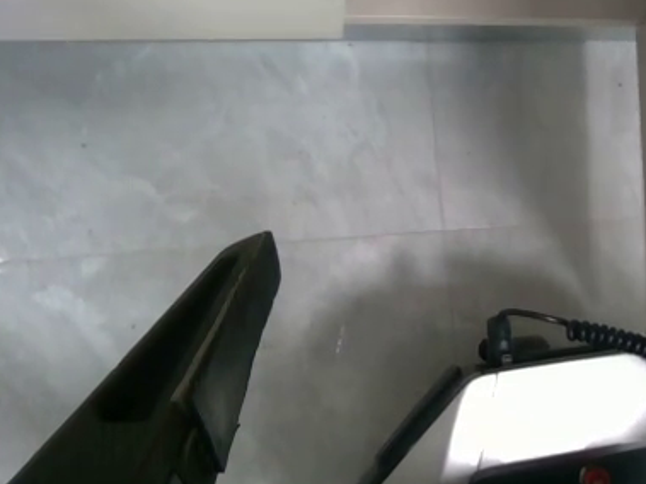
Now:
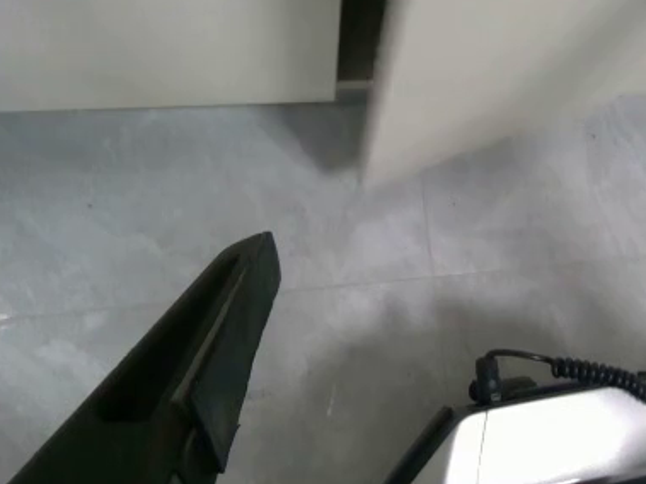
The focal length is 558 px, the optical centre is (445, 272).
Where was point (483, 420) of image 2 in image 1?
[492, 382]
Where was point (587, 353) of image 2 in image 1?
[603, 316]
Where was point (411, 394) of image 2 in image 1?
[417, 350]
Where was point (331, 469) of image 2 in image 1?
[334, 423]
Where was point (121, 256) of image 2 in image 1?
[118, 200]
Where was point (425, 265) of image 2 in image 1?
[435, 217]
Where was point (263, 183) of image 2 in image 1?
[266, 125]
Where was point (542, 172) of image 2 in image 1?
[562, 122]
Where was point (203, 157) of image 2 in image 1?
[203, 96]
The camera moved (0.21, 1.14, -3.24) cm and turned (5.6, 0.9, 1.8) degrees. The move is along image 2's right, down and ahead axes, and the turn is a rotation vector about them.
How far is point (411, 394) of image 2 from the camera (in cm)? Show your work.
Same point in image 1: (417, 350)
Lens distortion: small
With the camera's turn undone = (417, 350) rotated by (-5.6, -0.9, -1.8) degrees = (411, 408)
Parallax in y = 408 - 394 = 14 px
Pixels from centre = 408 - 272 = 136 px
Depth = (focal length * move down - pixels from centre * move ahead) / parallax = (558 * 1.14 - 136 * (-3.24)) / 14 = (636.12 - (-440.64)) / 14 = 1076.76 / 14 = 76.9 cm
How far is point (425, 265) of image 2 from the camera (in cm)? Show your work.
Same point in image 1: (435, 217)
Lens distortion: small
With the camera's turn undone = (435, 217) rotated by (-5.6, -0.9, -1.8) degrees = (425, 272)
Parallax in y = 272 - 265 = 7 px, too small to triangulate
Estimated depth: about 80.5 cm
